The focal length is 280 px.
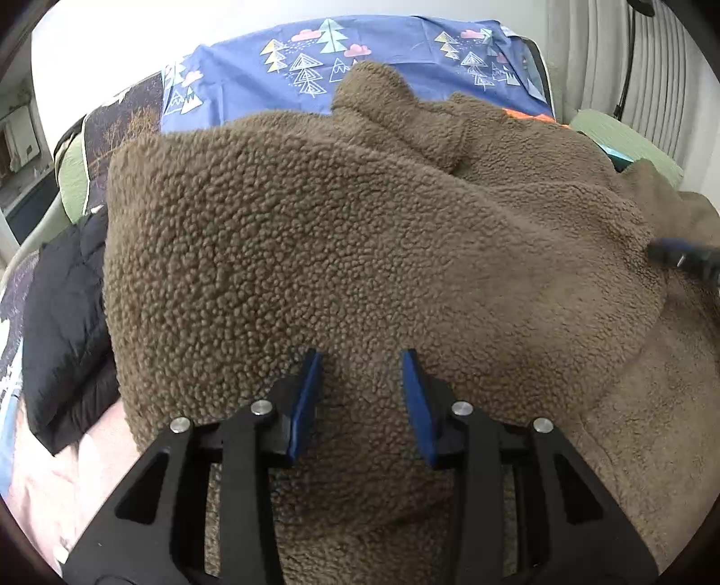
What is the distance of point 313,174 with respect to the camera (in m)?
0.110

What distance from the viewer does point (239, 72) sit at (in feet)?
2.052

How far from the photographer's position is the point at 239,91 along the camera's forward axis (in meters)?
0.654

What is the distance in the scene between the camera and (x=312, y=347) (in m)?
0.108

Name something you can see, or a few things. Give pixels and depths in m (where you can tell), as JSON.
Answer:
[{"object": "pink sheet", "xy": [50, 485]}, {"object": "brown fleece jacket", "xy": [360, 235], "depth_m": 0.120}, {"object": "black padded coat", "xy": [62, 323]}]

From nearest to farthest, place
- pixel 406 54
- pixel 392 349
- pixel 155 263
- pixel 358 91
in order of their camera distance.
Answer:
1. pixel 155 263
2. pixel 392 349
3. pixel 358 91
4. pixel 406 54

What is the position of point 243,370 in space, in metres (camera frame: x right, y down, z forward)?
(-0.045, 0.032, 0.096)

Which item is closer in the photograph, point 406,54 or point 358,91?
point 358,91

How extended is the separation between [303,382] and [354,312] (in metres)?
0.038

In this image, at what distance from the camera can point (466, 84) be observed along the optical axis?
2.383 ft

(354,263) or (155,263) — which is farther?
(354,263)

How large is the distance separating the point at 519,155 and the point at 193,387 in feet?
0.983

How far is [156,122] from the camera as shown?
2.038 feet

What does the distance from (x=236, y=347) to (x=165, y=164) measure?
7.9 cm

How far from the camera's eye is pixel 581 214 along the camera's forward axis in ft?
0.551

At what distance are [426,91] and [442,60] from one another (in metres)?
0.155

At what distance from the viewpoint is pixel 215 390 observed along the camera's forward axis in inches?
3.52

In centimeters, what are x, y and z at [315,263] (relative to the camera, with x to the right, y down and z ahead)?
(-1.9, -1.0, 11.2)
